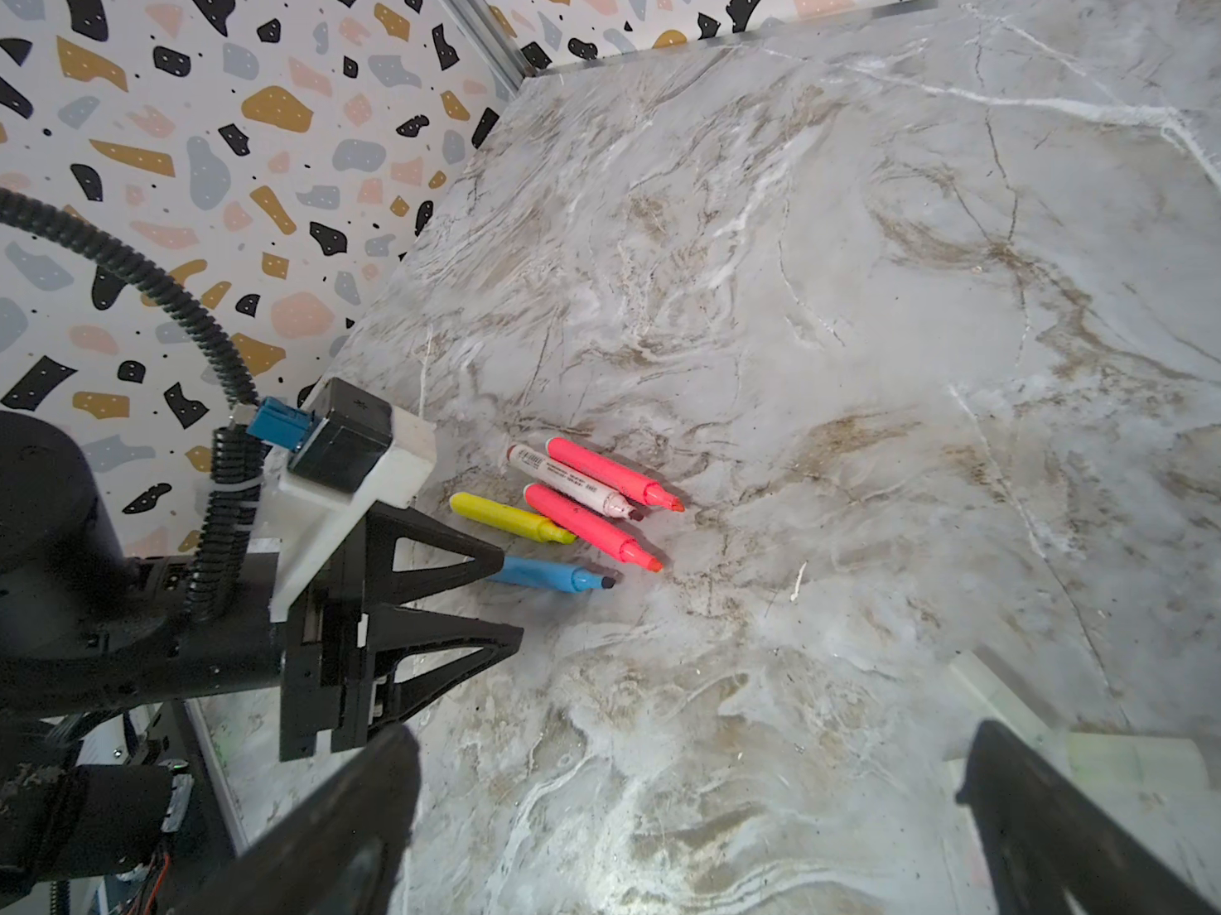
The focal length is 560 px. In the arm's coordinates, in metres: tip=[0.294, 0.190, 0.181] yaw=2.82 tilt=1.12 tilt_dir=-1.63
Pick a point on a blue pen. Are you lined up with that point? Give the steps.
Blue pen: pixel (521, 571)
Where the gripper would land if lowered straight down: (892, 790)
Error right in the picture ≈ -0.196 m
Error up in the picture ≈ 0.113 m
Picture right, in the arm's axes = (cos(yaw), sin(yaw)) = (cos(2.82), sin(2.82)) = (-0.949, 0.316)
Picture up, in the arm's axes = (-sin(yaw), cos(yaw)) = (-0.316, -0.949)
Move = error right × picture right + error up × picture up = -0.196 × (-0.949, 0.316) + 0.113 × (-0.316, -0.949) = (0.150, -0.169) m
Goal = tip + move = (0.294, 0.190) + (0.150, -0.169) = (0.444, 0.021) m
Length of the move = √(0.150² + (-0.169)²) = 0.226 m
Lined up (within 0.02 m)? 0.226 ≥ 0.02, so no
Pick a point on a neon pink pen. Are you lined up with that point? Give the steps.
Neon pink pen: pixel (571, 454)
Where the gripper would land if lowered straight down: (892, 790)
Error right in the picture ≈ -0.166 m
Error up in the picture ≈ 0.182 m
Picture right, in the arm's axes = (cos(yaw), sin(yaw)) = (cos(2.82), sin(2.82)) = (-0.949, 0.316)
Picture up, in the arm's axes = (-sin(yaw), cos(yaw)) = (-0.316, -0.949)
Move = error right × picture right + error up × picture up = -0.166 × (-0.949, 0.316) + 0.182 × (-0.316, -0.949) = (0.100, -0.225) m
Goal = tip + move = (0.294, 0.190) + (0.100, -0.225) = (0.394, -0.035) m
Length of the move = √(0.100² + (-0.225)²) = 0.246 m
Lined up (within 0.02 m)? 0.246 ≥ 0.02, so no
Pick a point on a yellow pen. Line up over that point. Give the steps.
Yellow pen: pixel (477, 509)
Where the gripper would land if lowered straight down: (892, 790)
Error right in the picture ≈ -0.247 m
Error up in the picture ≈ 0.164 m
Picture right, in the arm's axes = (cos(yaw), sin(yaw)) = (cos(2.82), sin(2.82)) = (-0.949, 0.316)
Picture up, in the arm's axes = (-sin(yaw), cos(yaw)) = (-0.316, -0.949)
Move = error right × picture right + error up × picture up = -0.247 × (-0.949, 0.316) + 0.164 × (-0.316, -0.949) = (0.183, -0.234) m
Goal = tip + move = (0.294, 0.190) + (0.183, -0.234) = (0.477, -0.044) m
Length of the move = √(0.183² + (-0.234)²) = 0.297 m
Lined up before the move (within 0.02 m)? 0.297 ≥ 0.02, so no
